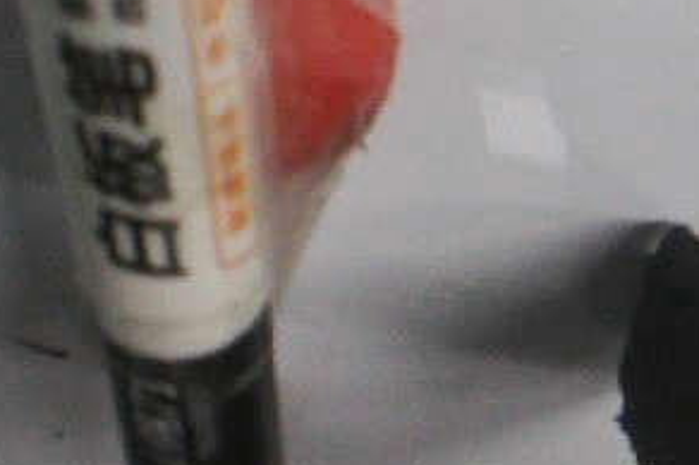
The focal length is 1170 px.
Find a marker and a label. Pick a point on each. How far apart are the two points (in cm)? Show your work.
Marker: at (144, 49), depth ≈ 7.6 cm
Label: at (197, 415), depth ≈ 9.6 cm
Difference in the image plane ≈ 3.0 cm
Depth difference = 9.6 − 7.6 = 2.0 cm
Straight-line distance = √(difference in the image plane² + depth difference²) = √(3.0² + 2.0²) = 3.6 cm
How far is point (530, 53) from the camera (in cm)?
10.8
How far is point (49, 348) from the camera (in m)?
0.135
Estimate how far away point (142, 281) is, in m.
0.088
